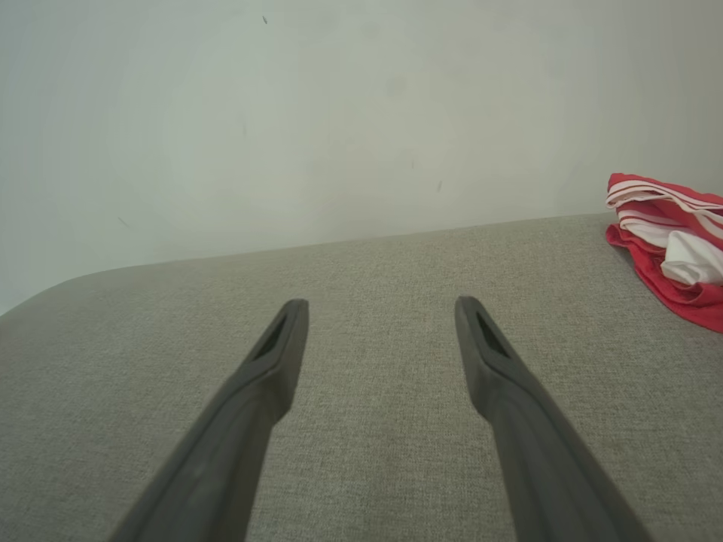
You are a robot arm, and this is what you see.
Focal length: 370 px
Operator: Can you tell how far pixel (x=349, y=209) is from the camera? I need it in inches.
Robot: About 21.2 in from the camera.
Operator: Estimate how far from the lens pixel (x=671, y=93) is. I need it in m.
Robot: 0.364 m or so.
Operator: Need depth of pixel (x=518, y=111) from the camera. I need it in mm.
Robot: Looks like 417 mm.
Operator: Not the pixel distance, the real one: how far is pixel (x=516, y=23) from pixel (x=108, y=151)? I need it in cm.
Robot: Close to 60.6 cm.
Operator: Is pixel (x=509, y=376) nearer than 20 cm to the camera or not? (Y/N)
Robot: Y
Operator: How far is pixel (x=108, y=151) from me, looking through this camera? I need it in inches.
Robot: Somewhere near 23.4 in.
